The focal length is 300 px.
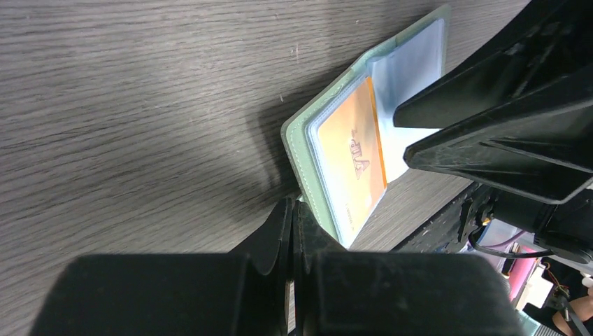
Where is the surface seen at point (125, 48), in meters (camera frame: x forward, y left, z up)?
(0.098, 0.056, 0.039)

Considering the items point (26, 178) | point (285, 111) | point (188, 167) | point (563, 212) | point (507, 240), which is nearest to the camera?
point (26, 178)

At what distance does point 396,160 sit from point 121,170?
0.171 meters

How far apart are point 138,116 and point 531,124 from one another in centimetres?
16.4

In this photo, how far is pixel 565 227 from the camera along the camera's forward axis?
36.6 cm

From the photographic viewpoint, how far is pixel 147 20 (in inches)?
3.91

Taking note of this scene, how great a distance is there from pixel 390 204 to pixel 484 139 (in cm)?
12.5

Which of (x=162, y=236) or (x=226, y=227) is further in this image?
(x=226, y=227)

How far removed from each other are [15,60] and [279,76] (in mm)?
91

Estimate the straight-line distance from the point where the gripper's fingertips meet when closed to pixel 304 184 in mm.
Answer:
13

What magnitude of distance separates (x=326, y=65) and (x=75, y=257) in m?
0.138

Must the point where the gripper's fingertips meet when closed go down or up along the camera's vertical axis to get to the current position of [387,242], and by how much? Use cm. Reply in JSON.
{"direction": "down", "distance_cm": 5.0}

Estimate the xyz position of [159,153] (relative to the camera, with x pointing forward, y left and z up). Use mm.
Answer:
(117, 53, 6)

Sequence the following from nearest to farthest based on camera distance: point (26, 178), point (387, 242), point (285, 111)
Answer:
point (26, 178), point (285, 111), point (387, 242)

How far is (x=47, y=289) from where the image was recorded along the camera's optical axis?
107mm

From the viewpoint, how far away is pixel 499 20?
274 mm

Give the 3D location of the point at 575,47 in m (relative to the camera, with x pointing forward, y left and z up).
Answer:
(0.150, -0.140, 0.060)

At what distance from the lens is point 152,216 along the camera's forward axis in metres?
0.123

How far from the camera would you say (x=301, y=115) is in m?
0.139

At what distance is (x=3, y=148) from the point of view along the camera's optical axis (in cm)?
8.7

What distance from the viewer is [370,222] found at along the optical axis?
246 mm

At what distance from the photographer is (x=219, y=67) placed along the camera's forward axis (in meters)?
0.120

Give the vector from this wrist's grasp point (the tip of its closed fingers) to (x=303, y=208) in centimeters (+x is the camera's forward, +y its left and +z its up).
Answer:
(-2.2, -0.6, 0.2)

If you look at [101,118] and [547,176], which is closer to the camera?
[101,118]

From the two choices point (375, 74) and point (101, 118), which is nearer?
point (101, 118)

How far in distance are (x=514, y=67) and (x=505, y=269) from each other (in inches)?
33.04

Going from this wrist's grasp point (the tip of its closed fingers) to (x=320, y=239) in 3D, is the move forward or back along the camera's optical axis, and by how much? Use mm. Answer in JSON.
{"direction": "back", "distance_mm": 56}
